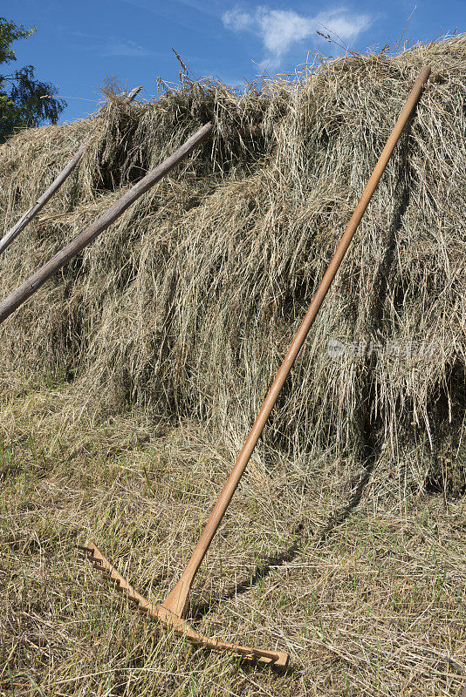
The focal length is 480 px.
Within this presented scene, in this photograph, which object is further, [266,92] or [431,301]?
[266,92]

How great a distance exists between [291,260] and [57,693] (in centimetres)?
229

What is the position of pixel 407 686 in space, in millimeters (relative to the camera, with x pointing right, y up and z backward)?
(583, -1131, -1605)

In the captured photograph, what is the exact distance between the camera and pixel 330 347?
2.71 meters

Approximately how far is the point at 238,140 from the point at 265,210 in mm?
943

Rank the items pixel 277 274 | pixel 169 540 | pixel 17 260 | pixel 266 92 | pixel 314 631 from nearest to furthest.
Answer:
pixel 314 631 < pixel 169 540 < pixel 277 274 < pixel 266 92 < pixel 17 260

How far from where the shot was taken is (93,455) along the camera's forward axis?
2.95 m

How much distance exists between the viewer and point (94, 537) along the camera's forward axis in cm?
218

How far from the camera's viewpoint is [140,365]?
3312mm

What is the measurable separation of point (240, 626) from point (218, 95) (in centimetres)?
346

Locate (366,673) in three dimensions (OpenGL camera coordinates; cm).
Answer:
(46, -111, -164)

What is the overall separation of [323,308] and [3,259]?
134 inches

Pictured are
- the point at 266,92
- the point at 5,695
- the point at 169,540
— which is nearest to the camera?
the point at 5,695

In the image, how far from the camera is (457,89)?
274 cm

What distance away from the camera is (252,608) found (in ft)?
6.17

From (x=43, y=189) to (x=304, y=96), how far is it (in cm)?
273

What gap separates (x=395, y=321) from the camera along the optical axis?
2.69 meters

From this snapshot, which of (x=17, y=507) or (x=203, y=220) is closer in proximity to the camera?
(x=17, y=507)

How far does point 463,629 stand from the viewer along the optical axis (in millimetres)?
1814

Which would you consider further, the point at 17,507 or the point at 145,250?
the point at 145,250

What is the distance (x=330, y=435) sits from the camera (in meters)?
2.88

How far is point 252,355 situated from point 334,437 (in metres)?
0.69

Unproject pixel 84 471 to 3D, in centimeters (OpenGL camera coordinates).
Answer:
(-85, -71, -275)
